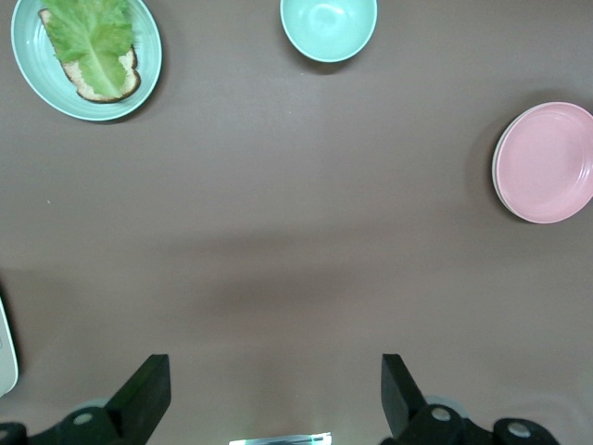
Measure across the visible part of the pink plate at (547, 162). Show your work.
Real span ≈ 19.9 cm
Edge pixels: (542, 104), (542, 223)
Span in the image = 223 − 104 = 119 px
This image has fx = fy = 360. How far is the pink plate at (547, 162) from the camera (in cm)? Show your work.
Depth = focal length × real span / span in the image = 360 × 19.9 / 119 = 60.2 cm
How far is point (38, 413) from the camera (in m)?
0.638
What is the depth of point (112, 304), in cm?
60.8
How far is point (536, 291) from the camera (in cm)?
66.6
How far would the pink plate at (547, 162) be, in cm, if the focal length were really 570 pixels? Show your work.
Depth = focal length × real span / span in the image = 570 × 19.9 / 119 = 95.3 cm
